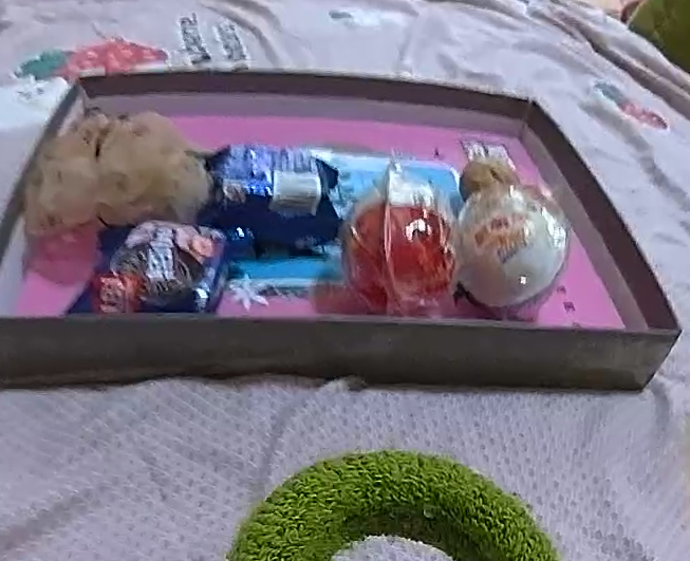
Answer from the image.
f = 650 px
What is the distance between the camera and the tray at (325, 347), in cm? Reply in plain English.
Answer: Roughly 24.4 cm.
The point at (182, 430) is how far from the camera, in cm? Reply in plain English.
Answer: It's roughly 22.4 cm from the lens.
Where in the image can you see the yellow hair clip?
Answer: I can't spot any yellow hair clip.
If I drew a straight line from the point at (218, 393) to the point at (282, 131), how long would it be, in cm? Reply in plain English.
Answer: Around 21.0 cm.
